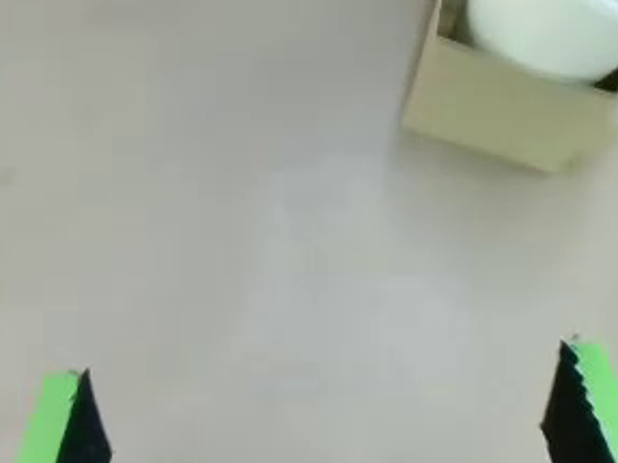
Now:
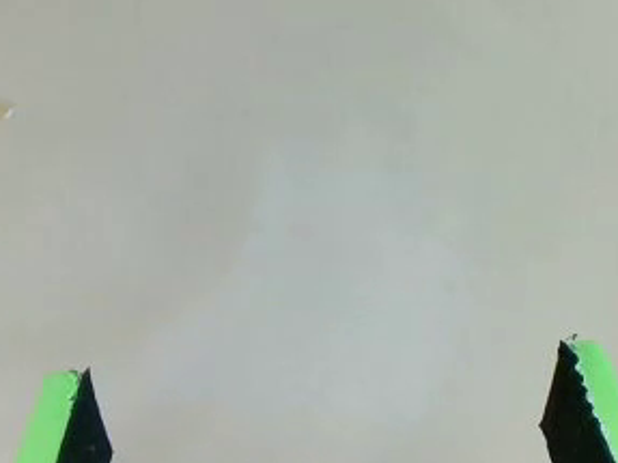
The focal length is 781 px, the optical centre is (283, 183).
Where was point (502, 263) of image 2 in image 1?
[506, 294]
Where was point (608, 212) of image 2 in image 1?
[610, 236]
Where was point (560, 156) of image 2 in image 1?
[561, 183]
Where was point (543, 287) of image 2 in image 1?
[548, 315]
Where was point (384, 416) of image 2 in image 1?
[395, 449]
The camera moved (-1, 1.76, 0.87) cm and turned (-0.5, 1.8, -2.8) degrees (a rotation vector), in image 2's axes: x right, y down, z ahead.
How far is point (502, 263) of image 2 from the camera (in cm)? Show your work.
Match in image 1: (506, 294)
Lens distortion: too large to triangulate
Depth by eye ~ 36.1 cm
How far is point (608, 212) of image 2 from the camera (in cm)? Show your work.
Match in image 1: (610, 236)
Lens distortion: too large to triangulate
Depth by eye ~ 37.2 cm
